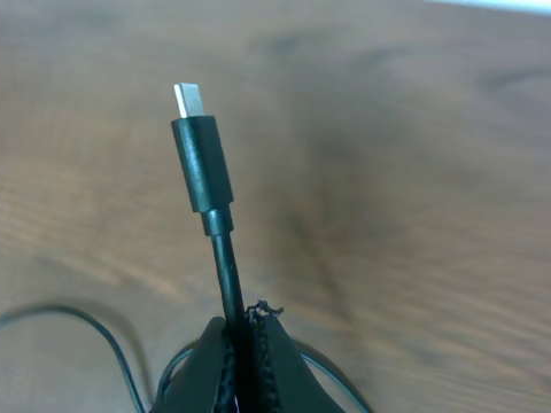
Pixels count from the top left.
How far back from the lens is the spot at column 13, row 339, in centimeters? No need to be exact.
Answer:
26 cm
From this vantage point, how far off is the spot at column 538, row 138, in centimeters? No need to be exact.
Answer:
33 cm
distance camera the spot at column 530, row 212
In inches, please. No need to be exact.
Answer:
12 in
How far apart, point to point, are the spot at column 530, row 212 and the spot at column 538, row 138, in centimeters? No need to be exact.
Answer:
7 cm
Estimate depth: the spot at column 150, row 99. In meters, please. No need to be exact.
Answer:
0.34 m
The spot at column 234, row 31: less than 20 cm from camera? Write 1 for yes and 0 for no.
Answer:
0
